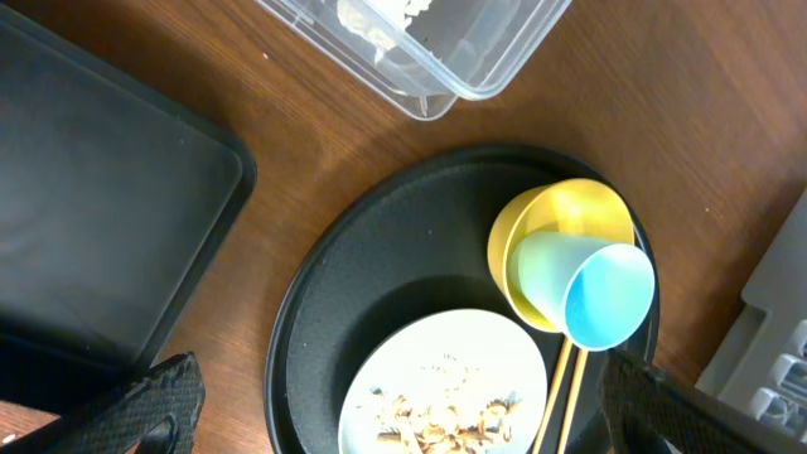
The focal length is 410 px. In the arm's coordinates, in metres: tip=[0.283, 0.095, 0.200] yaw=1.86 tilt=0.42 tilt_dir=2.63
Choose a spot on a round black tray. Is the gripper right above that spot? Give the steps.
Round black tray: at (394, 269)
Spot straight below the gripper: (312, 227)
Offset right in the picture ≈ 0.062 m
Offset up in the picture ≈ -0.035 m
Picture right, in the arm's axes = (cos(yaw), sin(yaw)) = (cos(1.86), sin(1.86)) = (-0.285, 0.958)
Picture up, in the arm's axes = (-sin(yaw), cos(yaw)) = (-0.958, -0.285)
Move = offset right * picture right + offset up * picture up = 0.062 * (-0.285, 0.958) + (-0.035) * (-0.958, -0.285) = (0.016, 0.069) m
Goal = tip + move = (0.283, 0.095) + (0.016, 0.069) = (0.299, 0.164) m
Distance to move = sqrt(0.016^2 + 0.069^2) = 0.071 m
Lined up (within 0.02 m)? 0.071 >= 0.02, so no
